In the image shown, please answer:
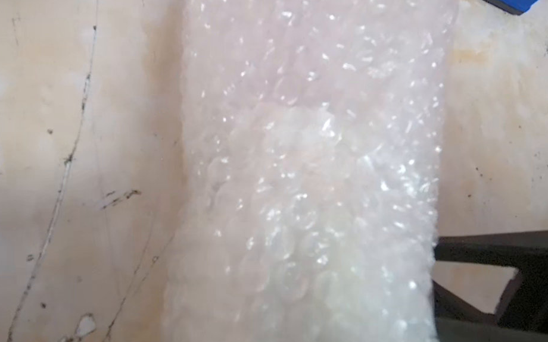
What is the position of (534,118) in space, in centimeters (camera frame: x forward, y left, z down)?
(34.3, -20.9, -3.8)

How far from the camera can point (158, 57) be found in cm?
17.1

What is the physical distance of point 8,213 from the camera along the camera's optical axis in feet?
0.418

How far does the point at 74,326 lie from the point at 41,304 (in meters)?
0.012

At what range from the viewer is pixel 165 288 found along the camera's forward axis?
148 mm

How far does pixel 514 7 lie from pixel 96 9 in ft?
1.111

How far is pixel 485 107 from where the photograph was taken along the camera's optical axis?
1.006ft

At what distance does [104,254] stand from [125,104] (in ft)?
0.185

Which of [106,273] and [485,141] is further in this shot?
[485,141]

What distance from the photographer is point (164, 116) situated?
16.5cm

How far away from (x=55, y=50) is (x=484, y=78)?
11.53 inches

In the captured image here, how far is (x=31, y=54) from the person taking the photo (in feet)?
0.474

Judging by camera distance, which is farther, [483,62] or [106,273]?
[483,62]

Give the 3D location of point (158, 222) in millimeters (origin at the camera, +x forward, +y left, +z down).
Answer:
(154, 46, 19)

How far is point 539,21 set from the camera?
0.396m

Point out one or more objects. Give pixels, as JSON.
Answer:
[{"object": "bubble-wrap roll", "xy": [298, 279]}]

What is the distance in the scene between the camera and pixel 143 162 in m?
0.156
